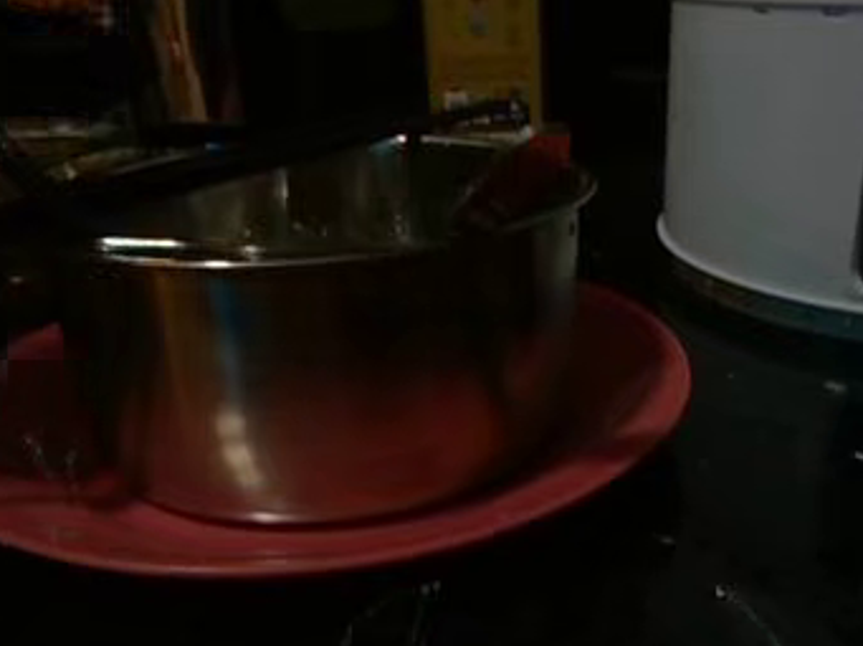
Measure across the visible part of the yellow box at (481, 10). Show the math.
Actual size ≈ 6.8 cm
Edge pixels: (420, 9), (539, 11)
Apparent size = √((539 − 420)² + (11 − 9)²) = 119 px
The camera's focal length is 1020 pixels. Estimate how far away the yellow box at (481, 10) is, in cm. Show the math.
Depth = focal length × actual size / apparent size = 1020 × 6.8 / 119 = 58.3 cm
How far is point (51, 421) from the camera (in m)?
0.286
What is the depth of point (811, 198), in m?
0.354
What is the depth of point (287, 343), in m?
0.225
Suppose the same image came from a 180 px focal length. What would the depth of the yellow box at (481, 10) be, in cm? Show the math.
Depth = focal length × actual size / apparent size = 180 × 6.8 / 119 = 10.3 cm
